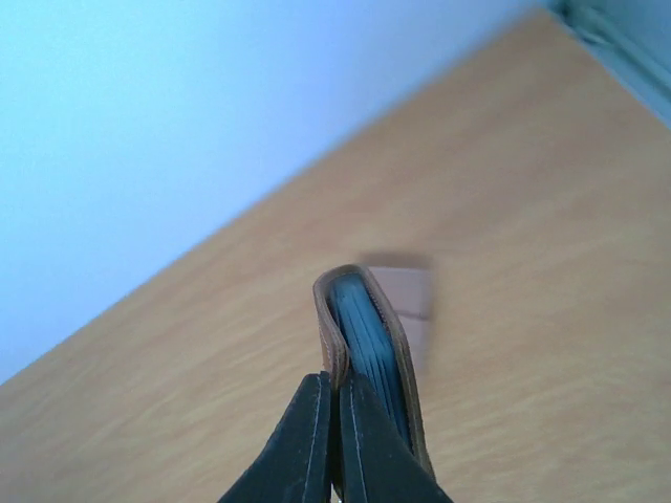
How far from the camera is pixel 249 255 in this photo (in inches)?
19.34

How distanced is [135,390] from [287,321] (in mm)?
245

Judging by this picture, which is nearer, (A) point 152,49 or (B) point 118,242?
(A) point 152,49

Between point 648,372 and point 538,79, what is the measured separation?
261 millimetres

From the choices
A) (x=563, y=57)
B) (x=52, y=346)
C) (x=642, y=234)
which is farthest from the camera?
(x=52, y=346)

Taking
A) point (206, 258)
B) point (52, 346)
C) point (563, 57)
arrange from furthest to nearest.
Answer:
point (52, 346), point (206, 258), point (563, 57)

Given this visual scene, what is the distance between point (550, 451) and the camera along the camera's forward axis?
28.8 cm

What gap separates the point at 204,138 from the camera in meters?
0.408

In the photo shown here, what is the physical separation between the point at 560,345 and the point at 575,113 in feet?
0.645

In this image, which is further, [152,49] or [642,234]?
[152,49]

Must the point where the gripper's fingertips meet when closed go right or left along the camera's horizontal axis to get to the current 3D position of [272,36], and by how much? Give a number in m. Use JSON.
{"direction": "left", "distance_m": 0.051}

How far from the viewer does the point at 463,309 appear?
0.347m

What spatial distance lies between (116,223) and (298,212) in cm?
20.7

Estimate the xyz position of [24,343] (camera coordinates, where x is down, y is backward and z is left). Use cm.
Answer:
(14.3, -61.4, 46.4)

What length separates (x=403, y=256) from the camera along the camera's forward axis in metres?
0.390

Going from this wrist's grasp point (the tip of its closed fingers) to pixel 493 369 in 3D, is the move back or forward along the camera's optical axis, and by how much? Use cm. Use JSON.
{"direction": "forward", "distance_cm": 22.7}

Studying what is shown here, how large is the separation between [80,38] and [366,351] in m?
0.330

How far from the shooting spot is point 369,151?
447mm

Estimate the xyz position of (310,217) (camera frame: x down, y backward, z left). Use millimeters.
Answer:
(-35, -460, 24)

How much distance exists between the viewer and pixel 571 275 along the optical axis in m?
0.314

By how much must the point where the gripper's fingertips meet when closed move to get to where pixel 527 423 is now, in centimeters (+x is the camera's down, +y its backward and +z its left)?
(9.5, -20.4, -14.3)

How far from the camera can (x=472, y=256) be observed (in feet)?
1.172

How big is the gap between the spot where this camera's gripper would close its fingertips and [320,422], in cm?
2.4

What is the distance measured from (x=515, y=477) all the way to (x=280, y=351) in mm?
236

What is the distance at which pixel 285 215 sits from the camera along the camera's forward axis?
0.481 m

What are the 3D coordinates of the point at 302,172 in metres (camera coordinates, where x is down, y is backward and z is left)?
(-0.090, -0.487, 0.035)

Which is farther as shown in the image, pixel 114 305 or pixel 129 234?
pixel 114 305
